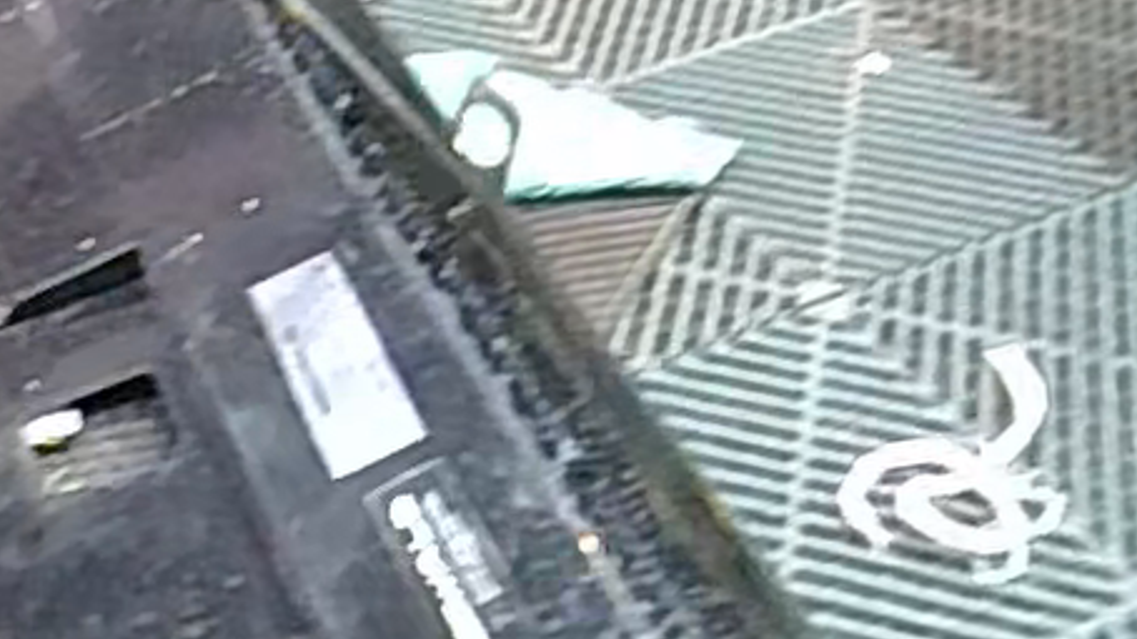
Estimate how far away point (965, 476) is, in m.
0.724
